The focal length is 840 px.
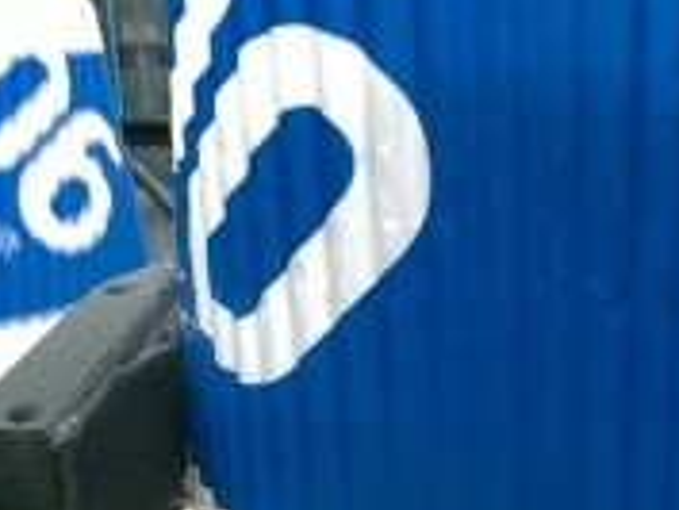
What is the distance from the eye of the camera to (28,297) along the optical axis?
7.12 inches

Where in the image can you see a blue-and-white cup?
(508, 228)

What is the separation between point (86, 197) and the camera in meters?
0.19

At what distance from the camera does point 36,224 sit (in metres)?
0.18

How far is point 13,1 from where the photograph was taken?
7.09 inches
